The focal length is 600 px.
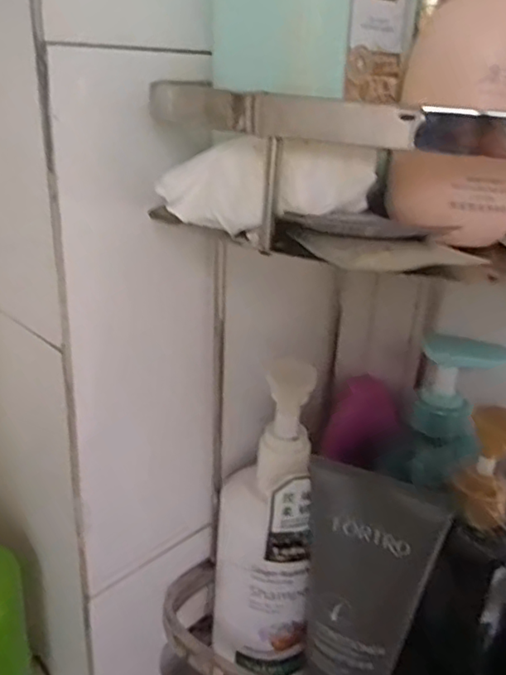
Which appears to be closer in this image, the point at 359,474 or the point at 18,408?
the point at 359,474

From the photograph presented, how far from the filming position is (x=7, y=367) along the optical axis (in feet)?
1.33

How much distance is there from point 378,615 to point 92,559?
0.19 metres

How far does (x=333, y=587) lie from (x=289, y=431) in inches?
3.44

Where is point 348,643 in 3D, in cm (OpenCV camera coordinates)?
(5.2, 16.8, 33.3)

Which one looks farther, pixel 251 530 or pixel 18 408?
pixel 18 408

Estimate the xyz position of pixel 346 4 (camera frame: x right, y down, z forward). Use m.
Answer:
(0.036, -0.129, 0.229)

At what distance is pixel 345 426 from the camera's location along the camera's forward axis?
1.423ft

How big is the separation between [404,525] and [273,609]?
4.47 inches

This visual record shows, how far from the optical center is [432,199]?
243 millimetres

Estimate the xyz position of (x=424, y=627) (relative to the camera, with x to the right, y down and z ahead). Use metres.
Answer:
(0.096, 0.162, 0.339)

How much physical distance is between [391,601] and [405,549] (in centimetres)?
3.6

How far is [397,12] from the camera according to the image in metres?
0.25

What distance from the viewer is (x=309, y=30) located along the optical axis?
0.23m

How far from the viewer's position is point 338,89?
0.794ft

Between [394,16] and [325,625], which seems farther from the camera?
[325,625]

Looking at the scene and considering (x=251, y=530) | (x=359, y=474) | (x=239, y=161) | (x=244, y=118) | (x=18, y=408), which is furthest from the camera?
(x=18, y=408)

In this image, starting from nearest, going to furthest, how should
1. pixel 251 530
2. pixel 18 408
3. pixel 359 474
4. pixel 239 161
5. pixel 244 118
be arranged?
pixel 244 118, pixel 239 161, pixel 359 474, pixel 251 530, pixel 18 408

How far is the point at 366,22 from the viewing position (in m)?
0.24

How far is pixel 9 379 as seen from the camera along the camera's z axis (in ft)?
1.34

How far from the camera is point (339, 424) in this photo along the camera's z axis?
17.14 inches

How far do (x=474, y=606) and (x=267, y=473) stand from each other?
0.13 metres

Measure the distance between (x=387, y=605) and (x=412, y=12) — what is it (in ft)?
0.96
